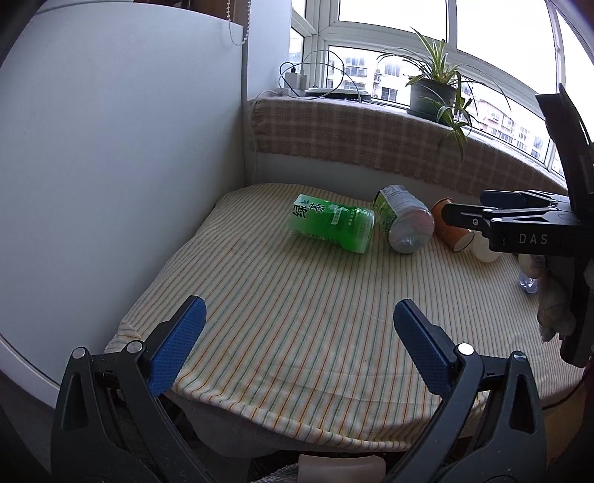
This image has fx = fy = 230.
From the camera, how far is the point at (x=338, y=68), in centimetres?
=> 95.3
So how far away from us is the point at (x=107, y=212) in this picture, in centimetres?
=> 20.6
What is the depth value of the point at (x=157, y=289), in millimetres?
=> 242
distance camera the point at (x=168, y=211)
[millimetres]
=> 326
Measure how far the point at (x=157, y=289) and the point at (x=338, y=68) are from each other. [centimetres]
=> 124.3
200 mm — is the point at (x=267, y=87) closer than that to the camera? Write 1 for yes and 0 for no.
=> 0
